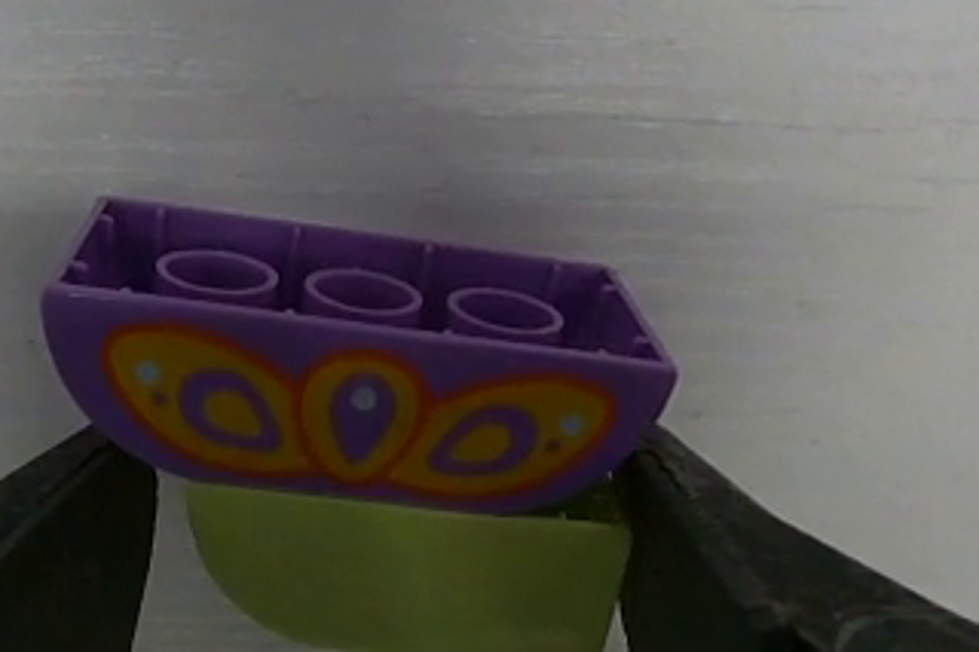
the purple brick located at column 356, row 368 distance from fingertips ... 1.3 inches
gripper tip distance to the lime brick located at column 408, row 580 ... 0.9 inches
